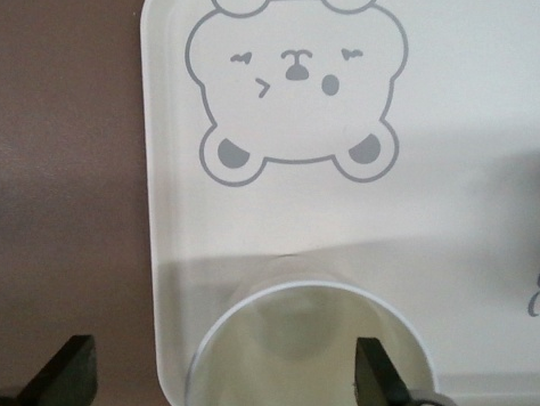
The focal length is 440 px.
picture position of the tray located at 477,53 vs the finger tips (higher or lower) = higher
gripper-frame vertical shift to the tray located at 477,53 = up: 124 mm
